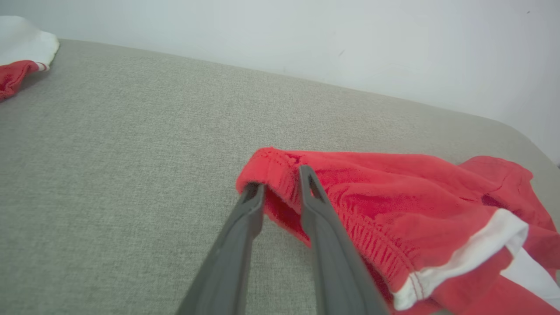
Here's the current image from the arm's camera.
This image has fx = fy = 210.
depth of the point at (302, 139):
24.0cm.
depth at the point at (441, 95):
58.1cm.
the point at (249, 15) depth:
42.4cm.
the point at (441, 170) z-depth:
19.4cm.
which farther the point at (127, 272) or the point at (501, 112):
The point at (501, 112).
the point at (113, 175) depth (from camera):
16.6cm.
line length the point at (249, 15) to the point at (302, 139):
34.2cm.
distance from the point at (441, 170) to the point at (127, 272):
25.8cm.
